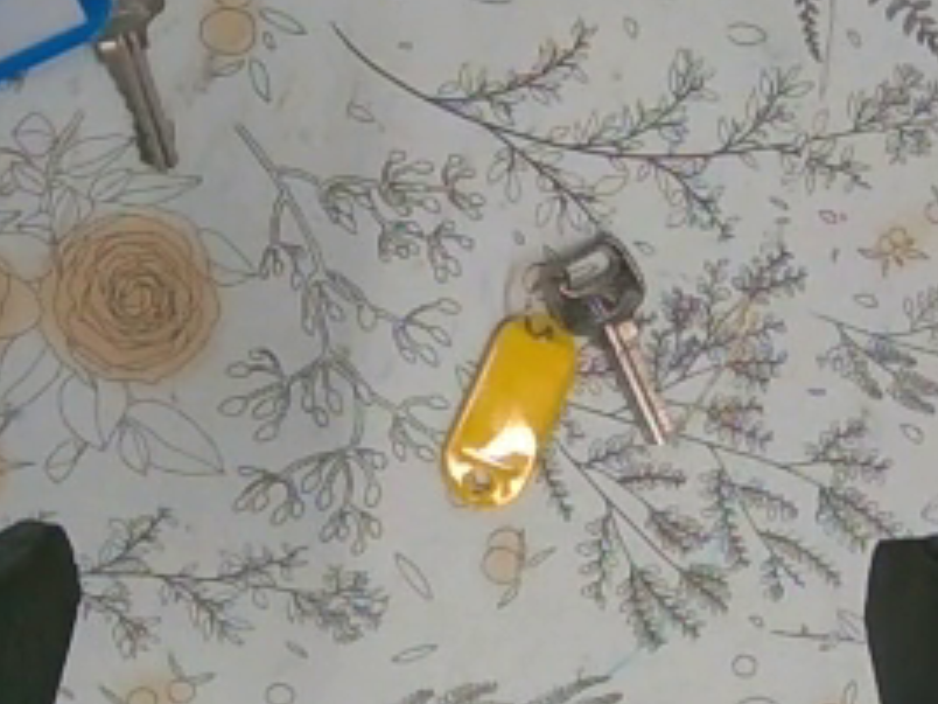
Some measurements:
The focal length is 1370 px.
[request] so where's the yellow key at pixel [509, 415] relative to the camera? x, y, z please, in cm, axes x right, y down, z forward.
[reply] (0.3, 0.6, 32.7)
